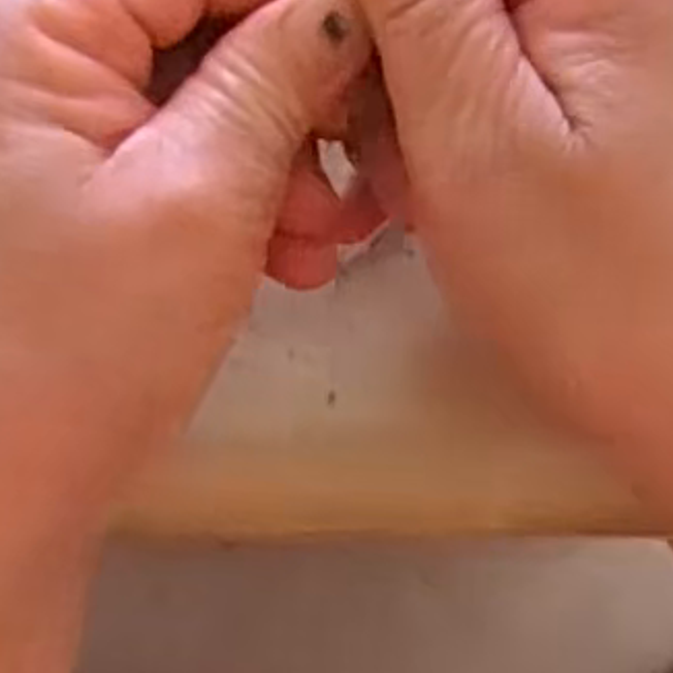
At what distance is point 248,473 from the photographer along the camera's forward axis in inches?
10.90

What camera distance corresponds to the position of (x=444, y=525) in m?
0.281

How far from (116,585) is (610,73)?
2.031 feet

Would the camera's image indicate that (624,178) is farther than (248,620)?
No

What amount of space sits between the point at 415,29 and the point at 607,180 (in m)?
0.038

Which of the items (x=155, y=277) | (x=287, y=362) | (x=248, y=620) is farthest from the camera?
(x=248, y=620)

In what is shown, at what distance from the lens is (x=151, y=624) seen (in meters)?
0.770

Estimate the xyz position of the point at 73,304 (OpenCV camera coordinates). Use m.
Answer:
(-0.038, -0.005, 0.189)

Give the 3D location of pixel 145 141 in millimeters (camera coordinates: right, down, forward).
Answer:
(-30, -30, 201)

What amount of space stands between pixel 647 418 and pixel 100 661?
60.6cm

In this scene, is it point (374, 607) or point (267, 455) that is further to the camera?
point (374, 607)

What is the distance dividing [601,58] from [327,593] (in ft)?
2.035

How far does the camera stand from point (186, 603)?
0.774m

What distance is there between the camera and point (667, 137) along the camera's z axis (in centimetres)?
19.5

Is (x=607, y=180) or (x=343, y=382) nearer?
(x=607, y=180)

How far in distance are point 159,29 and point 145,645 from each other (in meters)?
0.608

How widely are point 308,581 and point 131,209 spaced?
24.19 inches

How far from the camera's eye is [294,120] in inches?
8.31

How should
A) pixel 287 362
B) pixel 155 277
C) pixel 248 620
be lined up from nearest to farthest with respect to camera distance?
pixel 155 277 < pixel 287 362 < pixel 248 620

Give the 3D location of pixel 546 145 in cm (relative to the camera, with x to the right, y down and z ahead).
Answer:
(3.2, -2.9, 19.5)

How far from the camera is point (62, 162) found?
0.630ft

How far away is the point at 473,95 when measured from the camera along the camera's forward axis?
7.77 inches

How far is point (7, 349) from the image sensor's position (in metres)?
0.189
